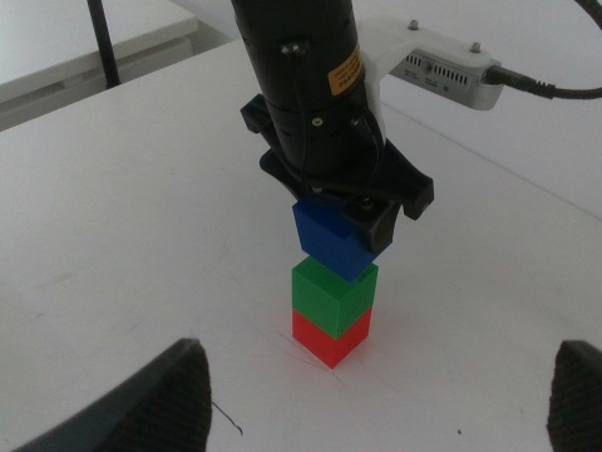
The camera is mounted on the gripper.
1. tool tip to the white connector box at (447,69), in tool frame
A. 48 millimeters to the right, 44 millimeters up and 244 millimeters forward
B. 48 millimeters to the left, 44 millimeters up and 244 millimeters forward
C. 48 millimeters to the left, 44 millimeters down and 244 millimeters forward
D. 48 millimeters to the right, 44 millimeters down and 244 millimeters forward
A. 48 millimeters to the right, 44 millimeters up and 244 millimeters forward
